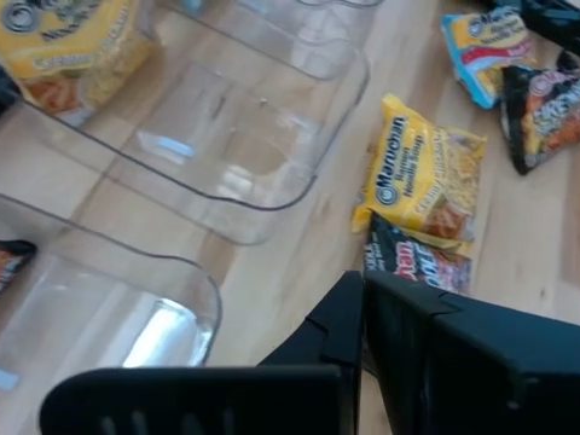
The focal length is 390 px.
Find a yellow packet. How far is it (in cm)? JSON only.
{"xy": [421, 189], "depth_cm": 37.3}
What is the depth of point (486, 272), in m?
0.40
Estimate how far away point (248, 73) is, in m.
0.41
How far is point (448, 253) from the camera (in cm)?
36.3
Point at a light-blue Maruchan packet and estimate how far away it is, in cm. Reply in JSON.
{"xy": [487, 38], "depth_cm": 46.1}
